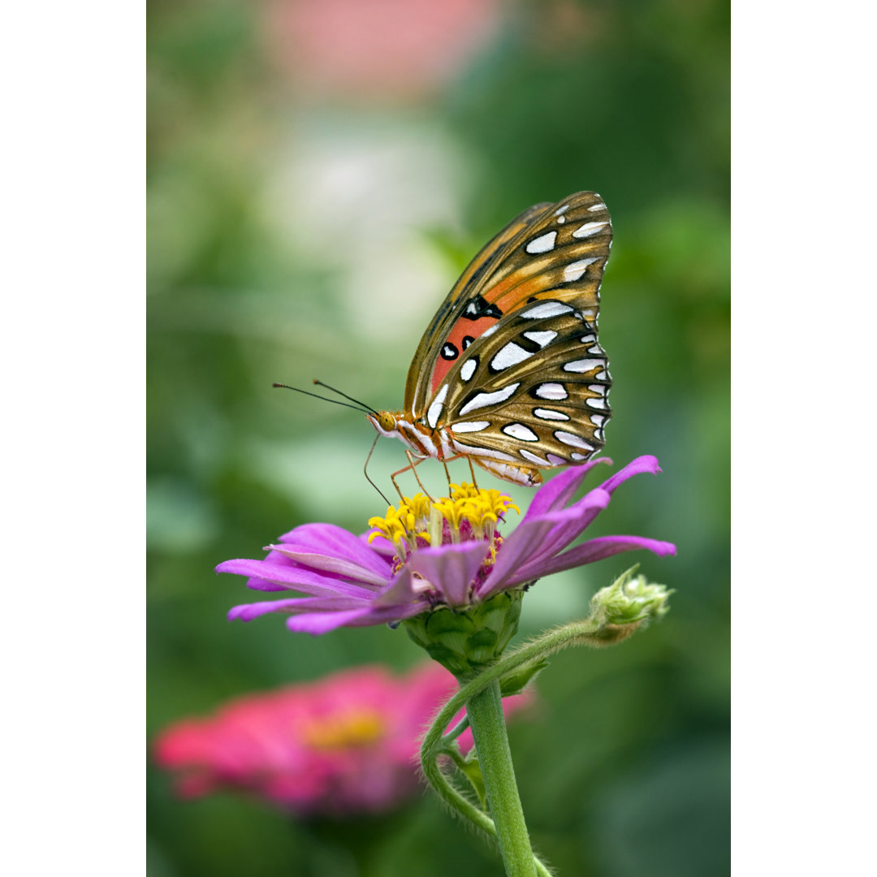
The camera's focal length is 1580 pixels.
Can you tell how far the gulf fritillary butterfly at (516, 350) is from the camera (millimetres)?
245 mm

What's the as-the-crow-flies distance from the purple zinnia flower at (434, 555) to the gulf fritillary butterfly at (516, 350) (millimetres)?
63 mm

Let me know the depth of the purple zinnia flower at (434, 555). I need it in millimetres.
190 mm

